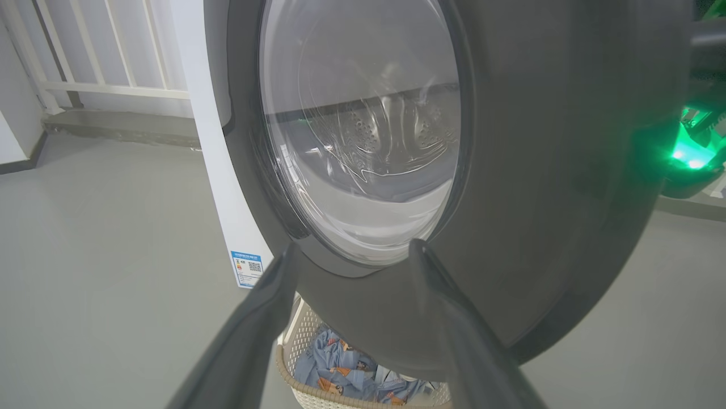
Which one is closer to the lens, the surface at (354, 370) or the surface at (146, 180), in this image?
surface at (354, 370)
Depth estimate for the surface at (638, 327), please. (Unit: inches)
24
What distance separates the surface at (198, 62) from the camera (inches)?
15
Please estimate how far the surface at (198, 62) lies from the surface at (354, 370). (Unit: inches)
20
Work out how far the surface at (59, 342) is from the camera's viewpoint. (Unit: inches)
20
